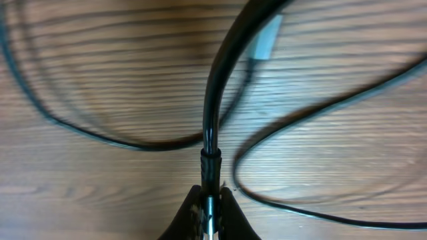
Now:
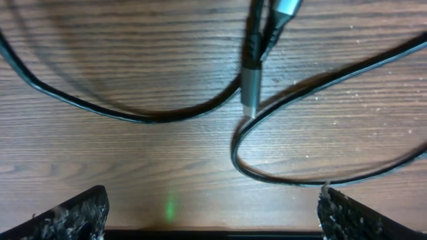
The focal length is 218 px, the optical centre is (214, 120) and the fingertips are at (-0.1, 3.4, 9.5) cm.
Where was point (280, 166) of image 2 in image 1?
[281, 193]
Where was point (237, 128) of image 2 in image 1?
[233, 156]
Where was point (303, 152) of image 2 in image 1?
[303, 180]
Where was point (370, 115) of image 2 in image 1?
[364, 145]
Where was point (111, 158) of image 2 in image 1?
[120, 182]
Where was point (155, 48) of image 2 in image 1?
[152, 87]
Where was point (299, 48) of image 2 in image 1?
[281, 84]
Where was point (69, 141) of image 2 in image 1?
[83, 166]
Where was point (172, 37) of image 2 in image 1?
[168, 78]
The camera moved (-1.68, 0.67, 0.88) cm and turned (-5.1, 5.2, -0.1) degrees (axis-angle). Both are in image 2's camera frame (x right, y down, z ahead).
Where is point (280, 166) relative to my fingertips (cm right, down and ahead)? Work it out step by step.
Same point in image 1: (281, 193)
Lens distortion: small
With the camera's turn undone = (281, 193) rotated by (5.1, -5.2, 0.1) degrees = (258, 171)
Shift in x = 258 - 280 = -22 px
Pixels from centre = 258 - 214 = 44 px
Depth = (focal length · move right - pixels from centre · move ahead) / shift = (218 · (-1.68) - 44 · 0.88) / (-22) = (-366.24 - 38.72) / (-22) = -404.96 / (-22) = 18.4 cm
Right of the camera = (x - centre x) · depth / focal length = (280 - 214) · 18.4 / 218 = 5.6 cm
Down from the camera = (y - centre y) · depth / focal length = (166 - 120) · 18.4 / 218 = 3.9 cm
From the fingertips = (right, down, depth) - fingertips = (5.6, 3.9, 18.4) - (-0.1, 3.4, 9.5) = (5.7, 0.5, 8.9) cm
Is that point where the fingertips would close? no
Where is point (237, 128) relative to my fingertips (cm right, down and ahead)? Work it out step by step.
Same point in image 1: (233, 156)
Lens distortion: small
With the camera's turn undone = (233, 156) rotated by (5.1, -5.2, 0.1) degrees = (213, 136)
Shift in x = 213 - 237 = -24 px
Pixels from centre = 213 - 214 = -1 px
Depth = (focal length · move right - pixels from centre · move ahead) / shift = (218 · (-1.68) - (-1) · 0.88) / (-24) = (-366.24 - (-0.88)) / (-24) = -365.36 / (-24) = 15.2 cm
Right of the camera = (x - centre x) · depth / focal length = (237 - 214) · 15.2 / 218 = 1.6 cm
Down from the camera = (y - centre y) · depth / focal length = (128 - 120) · 15.2 / 218 = 0.6 cm
From the fingertips = (right, down, depth) - fingertips = (1.6, 0.6, 15.2) - (-0.1, 3.4, 9.5) = (1.7, -2.8, 5.7) cm
Is that point where the fingertips would close? no
